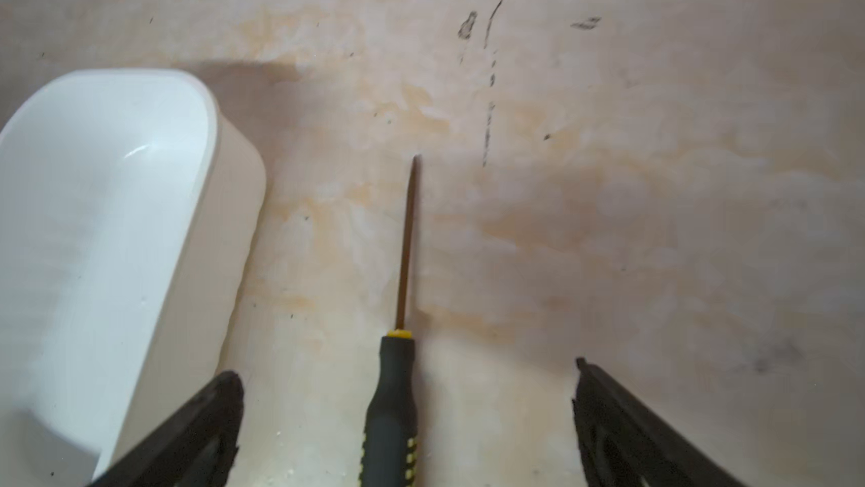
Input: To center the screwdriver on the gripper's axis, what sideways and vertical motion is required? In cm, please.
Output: 0.6 centimetres to the left and 7.5 centimetres down, then it's aligned.
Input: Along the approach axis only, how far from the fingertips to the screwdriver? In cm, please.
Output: Roughly 3.0 centimetres.
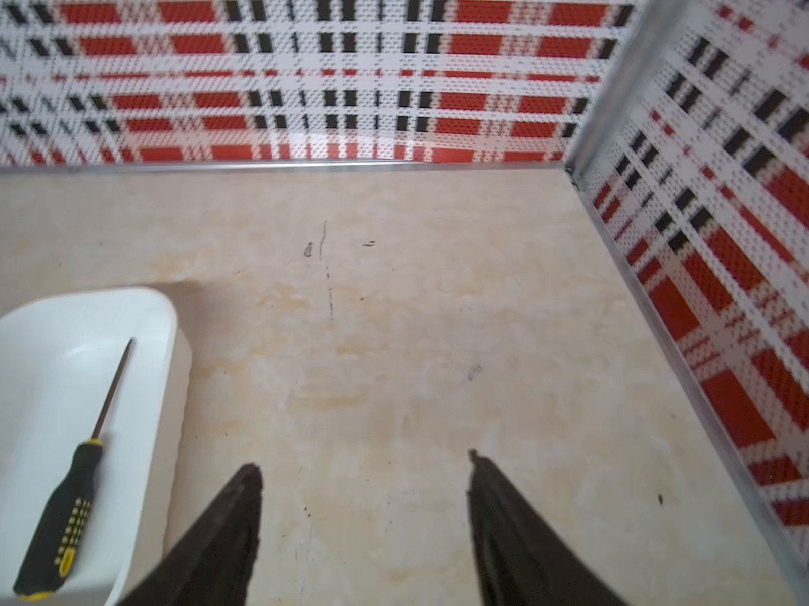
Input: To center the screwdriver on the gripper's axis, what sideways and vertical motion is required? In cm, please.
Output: 21.2 centimetres to the left and 16.4 centimetres down, then it's aligned.
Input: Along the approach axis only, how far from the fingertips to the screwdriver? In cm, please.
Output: Roughly 7.6 centimetres.
